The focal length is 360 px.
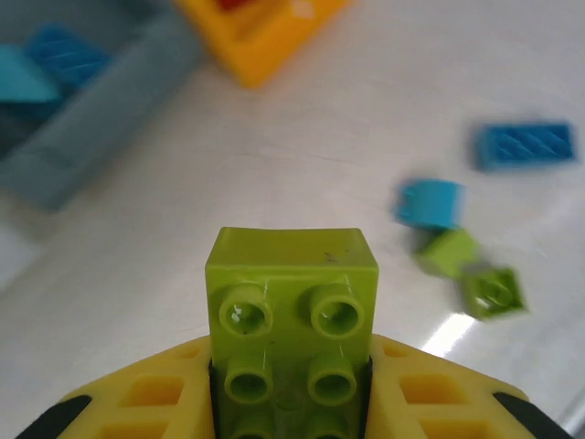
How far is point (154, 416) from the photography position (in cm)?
5.6

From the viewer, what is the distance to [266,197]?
0.884 ft

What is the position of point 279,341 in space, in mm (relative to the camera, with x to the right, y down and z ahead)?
(-2, 23, 68)

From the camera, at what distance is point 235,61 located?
23.4cm

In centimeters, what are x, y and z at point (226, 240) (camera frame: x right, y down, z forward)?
(-1.3, 0.4, 7.5)

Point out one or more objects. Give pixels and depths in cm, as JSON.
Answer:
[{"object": "lime lego", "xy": [291, 294], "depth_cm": 6.5}]

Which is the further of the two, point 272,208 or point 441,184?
point 272,208

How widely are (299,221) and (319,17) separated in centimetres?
14.8

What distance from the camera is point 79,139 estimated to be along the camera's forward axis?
0.220 meters

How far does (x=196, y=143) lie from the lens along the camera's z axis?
27.4cm

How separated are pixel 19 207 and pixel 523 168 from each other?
0.384m

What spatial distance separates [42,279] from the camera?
258 mm

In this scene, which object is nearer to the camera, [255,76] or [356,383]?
[356,383]

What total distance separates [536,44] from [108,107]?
0.331m

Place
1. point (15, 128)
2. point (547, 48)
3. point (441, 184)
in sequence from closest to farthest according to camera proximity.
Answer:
point (441, 184)
point (15, 128)
point (547, 48)

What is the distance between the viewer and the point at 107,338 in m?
0.254

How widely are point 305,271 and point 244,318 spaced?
0.015 m

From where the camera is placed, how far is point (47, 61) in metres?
0.251
